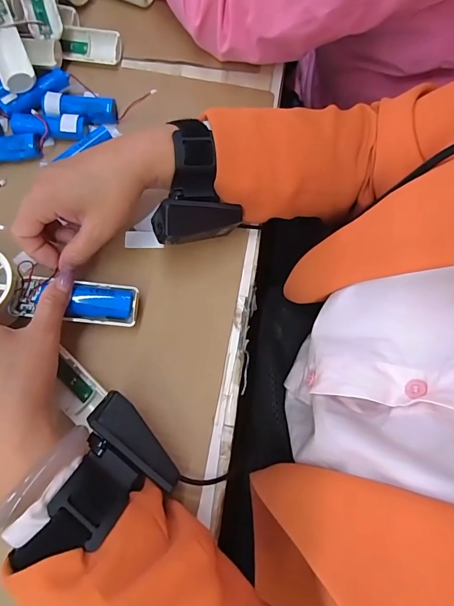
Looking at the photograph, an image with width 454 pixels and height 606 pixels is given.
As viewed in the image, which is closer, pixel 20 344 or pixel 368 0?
pixel 20 344

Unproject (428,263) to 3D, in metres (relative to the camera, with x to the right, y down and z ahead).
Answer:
(0.102, -0.022, 0.212)

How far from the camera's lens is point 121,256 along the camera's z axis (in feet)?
1.085

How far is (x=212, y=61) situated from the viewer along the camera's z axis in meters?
0.391

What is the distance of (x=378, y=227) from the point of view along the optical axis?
25.7 centimetres

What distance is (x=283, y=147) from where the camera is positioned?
0.958 feet

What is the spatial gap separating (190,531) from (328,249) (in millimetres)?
208

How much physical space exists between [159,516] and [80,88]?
1.271ft

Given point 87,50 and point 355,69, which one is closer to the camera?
point 87,50

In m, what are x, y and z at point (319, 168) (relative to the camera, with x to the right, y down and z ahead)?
(0.071, -0.108, 0.304)

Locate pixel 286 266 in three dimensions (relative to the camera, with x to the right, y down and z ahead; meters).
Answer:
(0.064, -0.045, 0.443)

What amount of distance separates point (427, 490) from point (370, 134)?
253 mm

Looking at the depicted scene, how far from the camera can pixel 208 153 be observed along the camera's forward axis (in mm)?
277

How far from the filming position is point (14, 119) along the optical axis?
33.4 cm

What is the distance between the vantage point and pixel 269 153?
0.292 metres

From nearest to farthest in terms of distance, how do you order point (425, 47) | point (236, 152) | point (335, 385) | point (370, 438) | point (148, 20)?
1. point (370, 438)
2. point (335, 385)
3. point (236, 152)
4. point (425, 47)
5. point (148, 20)

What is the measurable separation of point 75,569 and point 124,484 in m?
0.051

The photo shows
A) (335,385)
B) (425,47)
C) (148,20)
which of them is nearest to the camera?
(335,385)

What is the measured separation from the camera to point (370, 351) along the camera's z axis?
0.851 feet

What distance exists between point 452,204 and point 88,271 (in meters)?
0.265

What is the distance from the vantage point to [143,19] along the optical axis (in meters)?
0.398

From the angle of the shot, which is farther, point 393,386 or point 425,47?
point 425,47

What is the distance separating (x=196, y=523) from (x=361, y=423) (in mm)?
121
